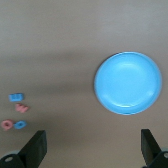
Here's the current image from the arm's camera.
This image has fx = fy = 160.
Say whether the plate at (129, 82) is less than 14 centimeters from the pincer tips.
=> No
